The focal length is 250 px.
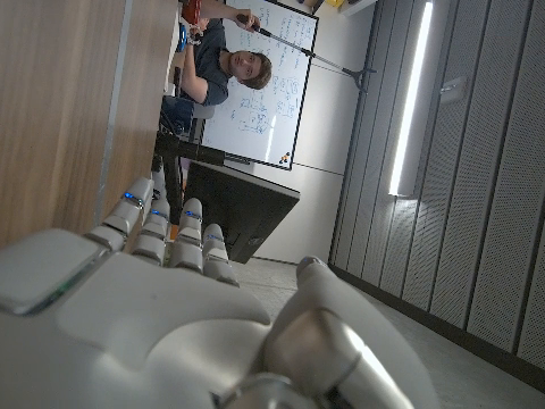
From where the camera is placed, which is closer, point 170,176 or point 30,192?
point 30,192

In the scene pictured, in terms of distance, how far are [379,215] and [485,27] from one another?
3.777ft

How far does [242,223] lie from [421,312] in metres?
1.332

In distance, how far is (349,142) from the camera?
2.591 metres

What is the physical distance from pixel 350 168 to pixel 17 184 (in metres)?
2.582

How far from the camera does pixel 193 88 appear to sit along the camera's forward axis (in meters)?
1.389

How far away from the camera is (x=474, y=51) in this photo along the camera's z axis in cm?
166.0

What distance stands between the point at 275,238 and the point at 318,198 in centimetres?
55.1

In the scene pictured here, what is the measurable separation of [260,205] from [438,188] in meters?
1.330

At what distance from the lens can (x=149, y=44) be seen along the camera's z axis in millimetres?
320

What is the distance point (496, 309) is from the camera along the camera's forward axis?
52.42 inches

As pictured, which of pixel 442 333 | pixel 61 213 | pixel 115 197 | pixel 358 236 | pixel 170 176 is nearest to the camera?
pixel 61 213

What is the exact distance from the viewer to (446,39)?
184.0cm

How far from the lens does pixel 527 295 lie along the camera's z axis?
4.080 feet

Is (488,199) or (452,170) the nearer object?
(488,199)

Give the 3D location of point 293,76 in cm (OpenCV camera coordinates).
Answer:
(15.0, -96.1, 212.4)

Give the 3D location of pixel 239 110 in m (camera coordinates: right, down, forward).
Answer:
(-0.282, -0.688, 1.997)

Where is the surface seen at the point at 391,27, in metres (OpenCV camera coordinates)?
(0.974, -1.382, 2.346)

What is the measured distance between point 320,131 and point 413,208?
1.066 metres

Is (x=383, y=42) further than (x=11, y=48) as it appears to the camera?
Yes

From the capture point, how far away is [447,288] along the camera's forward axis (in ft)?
5.079

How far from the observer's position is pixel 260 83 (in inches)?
63.49

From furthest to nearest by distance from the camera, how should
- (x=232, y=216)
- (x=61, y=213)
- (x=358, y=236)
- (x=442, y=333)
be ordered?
1. (x=358, y=236)
2. (x=442, y=333)
3. (x=232, y=216)
4. (x=61, y=213)
